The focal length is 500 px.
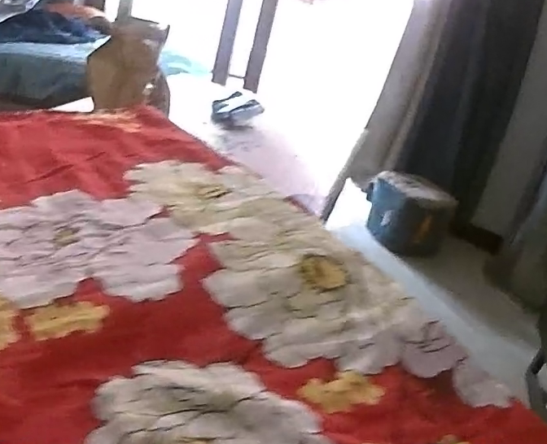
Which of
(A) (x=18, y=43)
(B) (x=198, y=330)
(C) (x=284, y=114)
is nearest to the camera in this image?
(B) (x=198, y=330)

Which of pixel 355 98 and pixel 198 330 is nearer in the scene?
pixel 198 330

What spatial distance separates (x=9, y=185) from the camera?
0.39m

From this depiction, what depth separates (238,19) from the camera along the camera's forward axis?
93.51 inches

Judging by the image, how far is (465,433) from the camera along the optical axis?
25.6cm

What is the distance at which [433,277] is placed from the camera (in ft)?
5.84

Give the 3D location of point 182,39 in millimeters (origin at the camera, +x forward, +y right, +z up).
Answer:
(2547, -457, 999)

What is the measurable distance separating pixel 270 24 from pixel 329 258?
2.24m

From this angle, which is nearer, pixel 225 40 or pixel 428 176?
pixel 428 176

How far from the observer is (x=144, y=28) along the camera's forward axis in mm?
955

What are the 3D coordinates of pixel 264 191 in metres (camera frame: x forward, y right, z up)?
(0.480, -0.008, 0.029)

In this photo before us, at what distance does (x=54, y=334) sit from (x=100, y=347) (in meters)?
0.03

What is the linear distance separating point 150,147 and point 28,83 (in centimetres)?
132.7

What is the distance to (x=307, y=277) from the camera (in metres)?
0.35

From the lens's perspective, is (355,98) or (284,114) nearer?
(284,114)

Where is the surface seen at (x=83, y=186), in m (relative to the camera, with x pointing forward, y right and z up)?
(0.408, -0.161, 0.034)

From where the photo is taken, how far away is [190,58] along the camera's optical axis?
2.25 metres

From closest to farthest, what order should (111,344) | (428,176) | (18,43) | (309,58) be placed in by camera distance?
1. (111,344)
2. (18,43)
3. (428,176)
4. (309,58)

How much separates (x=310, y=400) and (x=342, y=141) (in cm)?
128.0

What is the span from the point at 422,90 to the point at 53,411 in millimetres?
1999

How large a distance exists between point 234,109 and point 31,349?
3.660 ft

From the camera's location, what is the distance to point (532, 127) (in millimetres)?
1887

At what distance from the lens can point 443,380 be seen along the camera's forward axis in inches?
11.64
